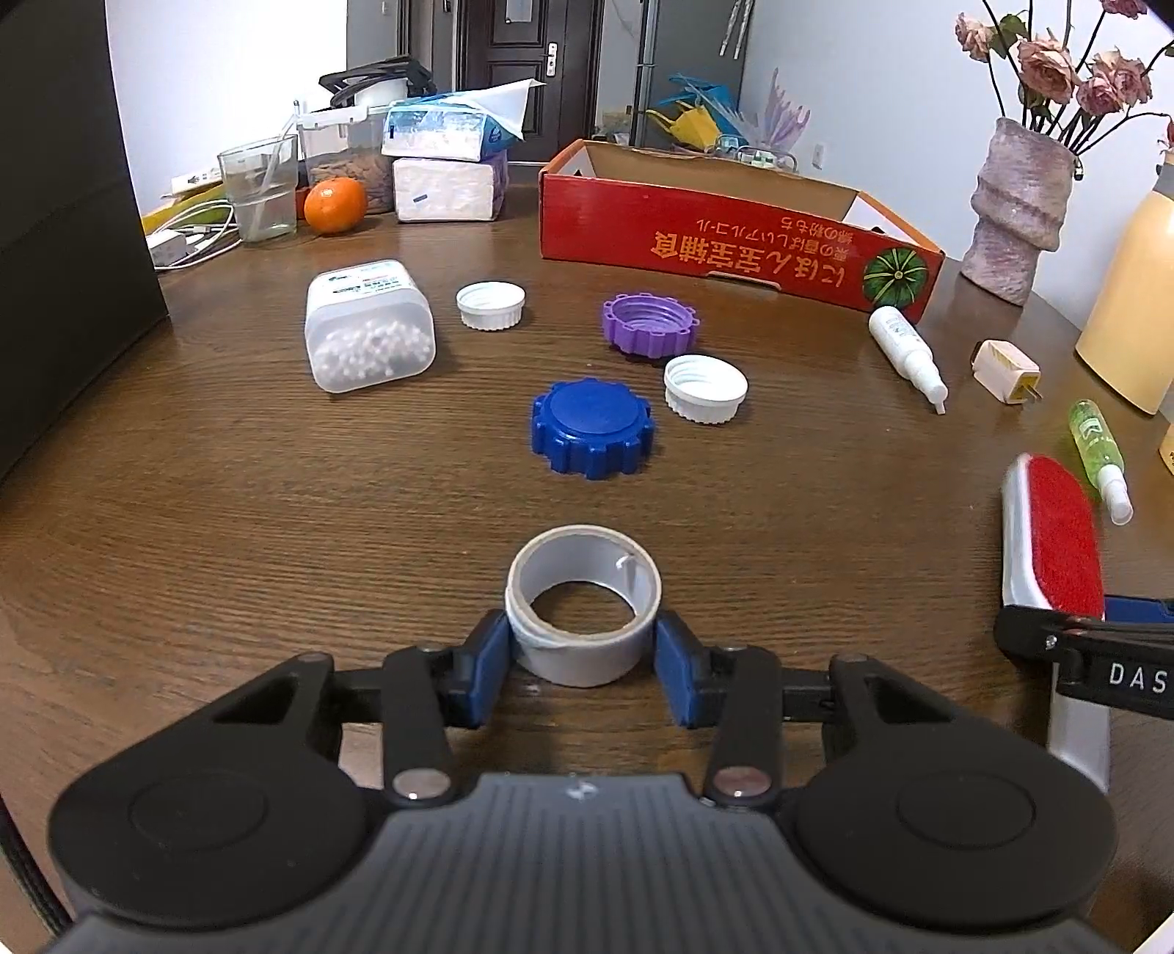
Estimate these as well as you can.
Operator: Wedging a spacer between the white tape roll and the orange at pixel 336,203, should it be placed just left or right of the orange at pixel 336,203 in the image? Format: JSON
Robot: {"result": "right"}
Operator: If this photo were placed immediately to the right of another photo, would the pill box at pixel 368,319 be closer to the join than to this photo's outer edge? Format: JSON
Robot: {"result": "yes"}
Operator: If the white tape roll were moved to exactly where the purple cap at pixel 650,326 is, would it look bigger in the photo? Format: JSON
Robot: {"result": "no"}
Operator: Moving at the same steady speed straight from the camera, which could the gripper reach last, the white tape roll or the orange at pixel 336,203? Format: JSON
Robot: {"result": "the orange"}
